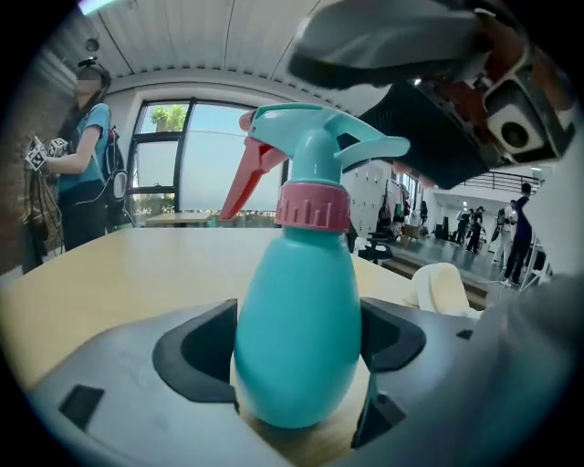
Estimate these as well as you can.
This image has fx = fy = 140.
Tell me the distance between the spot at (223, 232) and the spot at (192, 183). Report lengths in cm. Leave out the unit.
192
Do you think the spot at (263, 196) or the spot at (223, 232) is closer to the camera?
spot at (223, 232)
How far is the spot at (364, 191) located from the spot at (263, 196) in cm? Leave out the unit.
184
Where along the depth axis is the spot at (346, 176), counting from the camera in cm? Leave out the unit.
219
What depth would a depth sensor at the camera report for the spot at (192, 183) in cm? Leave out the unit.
183
